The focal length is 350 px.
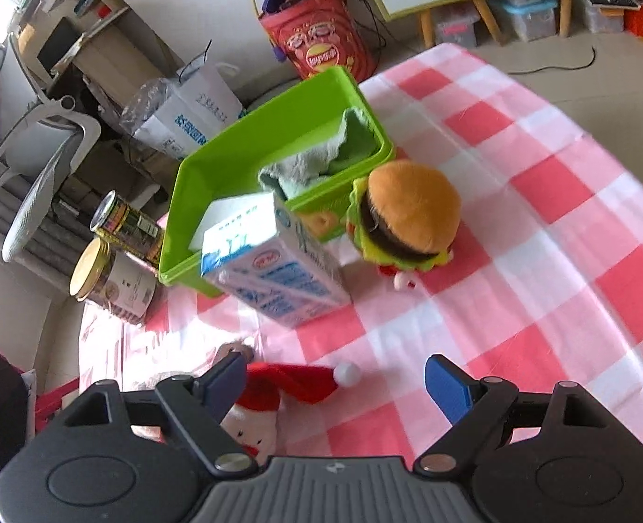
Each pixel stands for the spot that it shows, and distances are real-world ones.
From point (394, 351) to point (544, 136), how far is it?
240mm

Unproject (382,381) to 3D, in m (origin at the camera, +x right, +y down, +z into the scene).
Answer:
(0.043, 0.084, 0.233)

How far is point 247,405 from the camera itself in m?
0.210

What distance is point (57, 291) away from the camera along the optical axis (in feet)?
4.512

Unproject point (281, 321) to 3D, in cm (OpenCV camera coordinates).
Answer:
(-3.2, 4.9, 28.2)

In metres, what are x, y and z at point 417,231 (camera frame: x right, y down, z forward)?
(0.059, -0.019, 0.211)

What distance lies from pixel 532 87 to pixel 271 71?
0.940 meters

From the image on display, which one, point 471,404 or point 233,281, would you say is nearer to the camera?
point 471,404

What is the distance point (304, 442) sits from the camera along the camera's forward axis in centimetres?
23.6

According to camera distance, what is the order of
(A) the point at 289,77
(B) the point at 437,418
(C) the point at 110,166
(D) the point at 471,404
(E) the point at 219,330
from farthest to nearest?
(C) the point at 110,166 → (A) the point at 289,77 → (E) the point at 219,330 → (B) the point at 437,418 → (D) the point at 471,404

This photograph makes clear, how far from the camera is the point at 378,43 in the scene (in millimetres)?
1022

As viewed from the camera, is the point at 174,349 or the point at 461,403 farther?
the point at 174,349

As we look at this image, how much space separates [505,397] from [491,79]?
0.382 m

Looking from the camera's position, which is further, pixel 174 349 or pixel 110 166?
pixel 110 166

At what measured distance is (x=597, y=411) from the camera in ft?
0.202

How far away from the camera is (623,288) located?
172 mm

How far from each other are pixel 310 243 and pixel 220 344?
156mm

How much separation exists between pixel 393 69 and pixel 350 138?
0.182 meters

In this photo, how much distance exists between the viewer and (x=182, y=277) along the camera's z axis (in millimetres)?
318

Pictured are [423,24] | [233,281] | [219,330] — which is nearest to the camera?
[233,281]

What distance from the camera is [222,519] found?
4.0 cm

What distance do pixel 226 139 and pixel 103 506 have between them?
17.57 inches

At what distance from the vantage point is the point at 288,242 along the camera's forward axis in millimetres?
215
